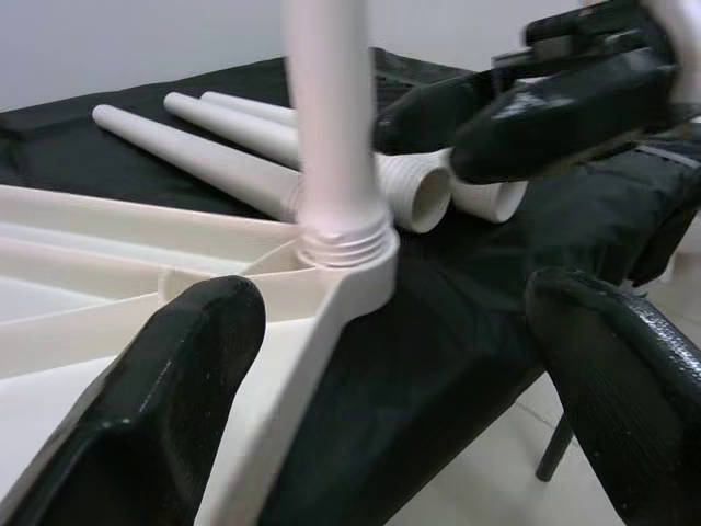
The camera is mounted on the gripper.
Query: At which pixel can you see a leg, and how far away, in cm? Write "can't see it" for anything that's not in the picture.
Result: x=328, y=122, 19.6 centimetres
